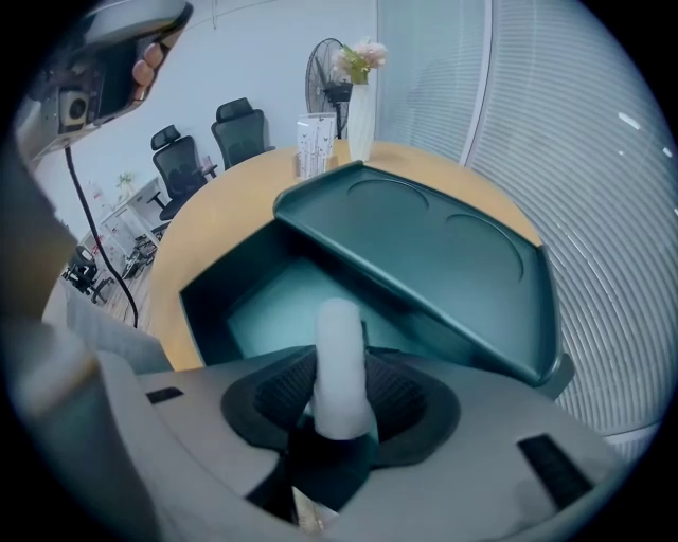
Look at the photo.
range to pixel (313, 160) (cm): 30.0
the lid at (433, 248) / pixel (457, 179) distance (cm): 46.7
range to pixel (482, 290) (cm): 8.4
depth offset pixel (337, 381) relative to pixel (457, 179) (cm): -28.3
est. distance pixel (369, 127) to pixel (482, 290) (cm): 47.2
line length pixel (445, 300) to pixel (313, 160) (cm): 35.1
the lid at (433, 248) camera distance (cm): 10.7
